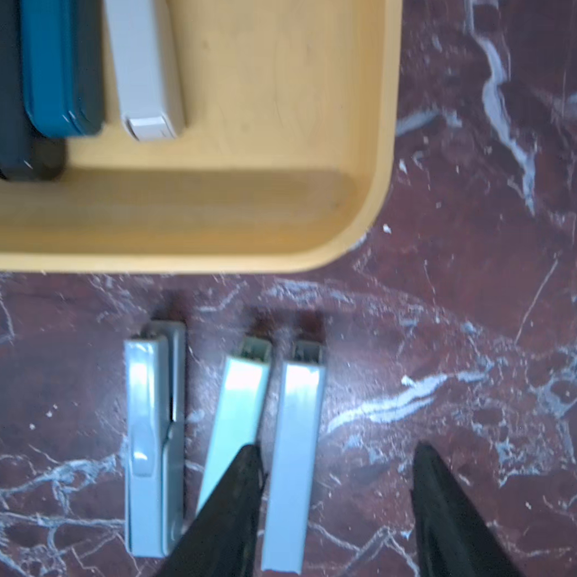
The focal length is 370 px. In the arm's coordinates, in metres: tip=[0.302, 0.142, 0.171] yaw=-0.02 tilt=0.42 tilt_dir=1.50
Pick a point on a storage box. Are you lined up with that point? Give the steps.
Storage box: pixel (386, 97)
Where the gripper would land: (329, 319)
Gap right in the image: about 0.025 m
Gap up in the image: about 0.116 m
Image right, in the arm's axes = (cos(yaw), sin(yaw)) = (cos(-0.02), sin(-0.02)) = (1.000, -0.020)
Image up, in the arm's axes = (-sin(yaw), cos(yaw)) = (0.020, 1.000)
Move = gap right * image right + gap up * image up = 0.025 * (1.000, -0.020) + 0.116 * (0.020, 1.000) = (0.027, 0.116) m
New position = tip + move = (0.302, 0.142) + (0.027, 0.116) = (0.329, 0.258) m
Length of the move = sqrt(0.027^2 + 0.116^2) = 0.119 m
Lined up (within 0.02 m)? 0.119 >= 0.02, so no
